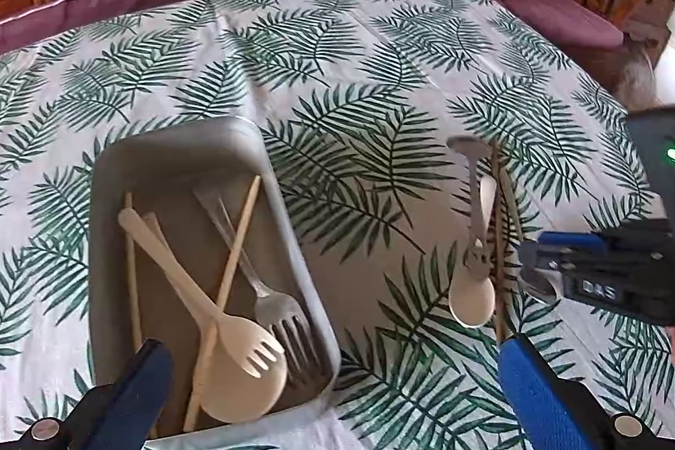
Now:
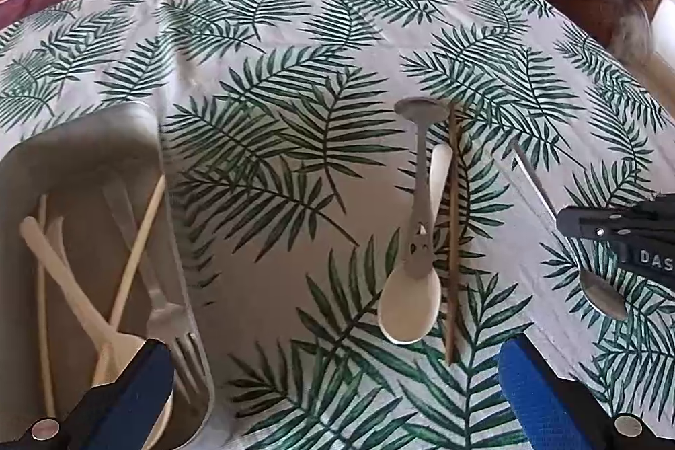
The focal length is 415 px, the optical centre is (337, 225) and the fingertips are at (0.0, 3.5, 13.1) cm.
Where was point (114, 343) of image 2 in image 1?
[221, 325]
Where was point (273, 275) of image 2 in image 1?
[357, 274]
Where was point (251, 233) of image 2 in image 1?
[335, 239]
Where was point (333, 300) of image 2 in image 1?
[408, 296]
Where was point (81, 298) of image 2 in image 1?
[188, 285]
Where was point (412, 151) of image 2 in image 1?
[463, 180]
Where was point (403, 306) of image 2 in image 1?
[468, 301]
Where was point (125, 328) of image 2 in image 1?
[231, 312]
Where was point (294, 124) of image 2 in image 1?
[363, 151]
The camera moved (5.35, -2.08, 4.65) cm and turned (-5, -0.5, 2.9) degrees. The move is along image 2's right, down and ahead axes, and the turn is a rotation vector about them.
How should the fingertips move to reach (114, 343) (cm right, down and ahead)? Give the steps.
In image 1: (221, 325)
Lens distortion: too large to triangulate
Depth by eye ≈ 18.4 cm
Right of the camera ≈ -11.4 cm
Down from the camera ≈ 6.0 cm
Offset = (right, down, depth) - fingertips = (-11.4, 6.0, 18.4) - (0.0, 3.5, 13.1) = (-11.4, 2.5, 5.3) cm
Would the fingertips close on that exact spot? no
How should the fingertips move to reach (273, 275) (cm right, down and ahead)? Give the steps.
In image 1: (357, 274)
Lens distortion: small
With the camera's turn undone = (357, 274) rotated by (5, 0.5, -2.9) degrees = (362, 236)
Parallax in x = 362 - 273 = 89 px
Pixels from centre = 362 - 337 = 25 px
Depth = (focal length · move right - pixels from centre · move ahead) / parallax = (415 · 5.35 - 25 · 4.65) / 89 = (2220.25 - 116.25) / 89 = 2104 / 89 = 23.6 cm
Right of the camera = (x - centre x) · depth / focal length = (273 - 337) · 23.6 / 415 = -3.6 cm
Down from the camera = (y - centre y) · depth / focal length = (275 - 225) · 23.6 / 415 = 2.8 cm
Offset = (right, down, depth) - fingertips = (-3.6, 2.8, 23.6) - (0.0, 3.5, 13.1) = (-3.6, -0.7, 10.5) cm
Would the fingertips close on that exact spot? no
